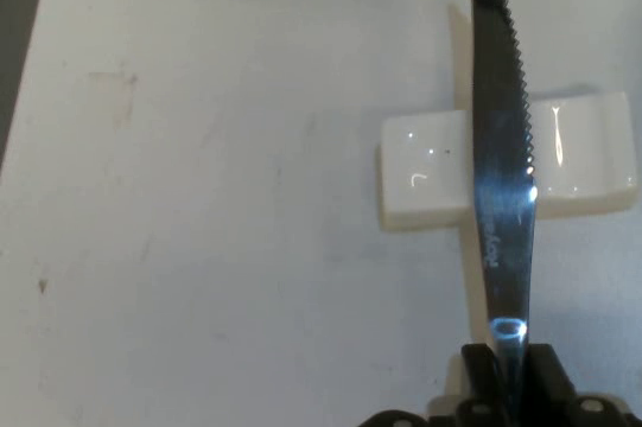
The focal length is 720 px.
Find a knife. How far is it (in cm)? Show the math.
Pixel: (501, 155)
Edge pixels: (473, 199), (536, 197)
Apparent size = √((536 − 473)² + (199 − 197)²) = 63 px
Physical size ≈ 1.5 cm
Depth = focal length × physical size / apparent size = 720 × 1.5 / 63 = 17.1 cm
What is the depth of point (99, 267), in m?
0.248
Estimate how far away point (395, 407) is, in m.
0.220
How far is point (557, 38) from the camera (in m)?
0.234
